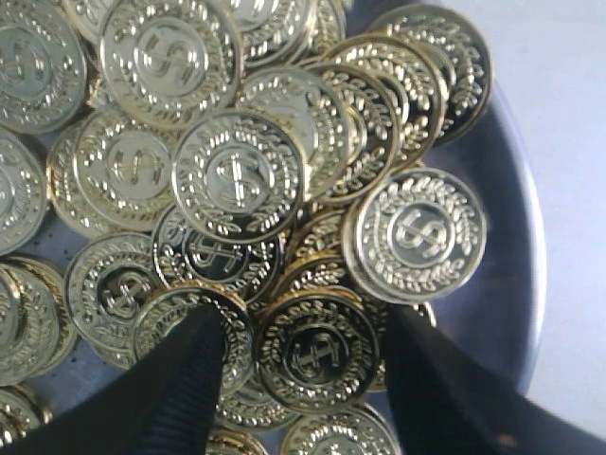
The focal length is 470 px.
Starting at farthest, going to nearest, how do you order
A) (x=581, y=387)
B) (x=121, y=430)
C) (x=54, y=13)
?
(x=581, y=387) > (x=54, y=13) > (x=121, y=430)

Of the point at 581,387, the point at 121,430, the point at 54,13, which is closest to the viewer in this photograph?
the point at 121,430

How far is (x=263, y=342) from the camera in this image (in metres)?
0.123

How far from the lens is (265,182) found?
0.385ft

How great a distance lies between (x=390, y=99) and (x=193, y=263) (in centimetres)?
6.6

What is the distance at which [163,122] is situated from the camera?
11.7 centimetres

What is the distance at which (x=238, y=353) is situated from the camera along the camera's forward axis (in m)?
0.126

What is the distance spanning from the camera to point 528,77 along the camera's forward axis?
12.8 centimetres

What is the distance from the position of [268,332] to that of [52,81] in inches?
3.26

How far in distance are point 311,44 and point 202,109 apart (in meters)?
0.031

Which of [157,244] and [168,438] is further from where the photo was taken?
[157,244]

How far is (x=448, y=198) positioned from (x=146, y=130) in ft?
0.258

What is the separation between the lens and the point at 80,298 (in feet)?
0.417

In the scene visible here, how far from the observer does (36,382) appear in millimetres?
132

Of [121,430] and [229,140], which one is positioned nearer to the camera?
[121,430]

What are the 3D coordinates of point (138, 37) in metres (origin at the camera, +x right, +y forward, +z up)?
(-0.039, 0.112, 0.041)

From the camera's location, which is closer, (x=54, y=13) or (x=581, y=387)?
(x=54, y=13)

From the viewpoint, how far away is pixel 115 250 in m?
0.125

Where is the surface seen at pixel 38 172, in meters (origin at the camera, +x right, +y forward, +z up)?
(-0.067, 0.120, 0.009)

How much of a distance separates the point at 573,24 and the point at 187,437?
0.138 metres

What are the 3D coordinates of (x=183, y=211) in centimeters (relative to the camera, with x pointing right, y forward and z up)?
(-3.1, 12.1, -0.1)

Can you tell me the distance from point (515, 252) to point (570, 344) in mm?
40

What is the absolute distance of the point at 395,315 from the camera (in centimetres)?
11.0
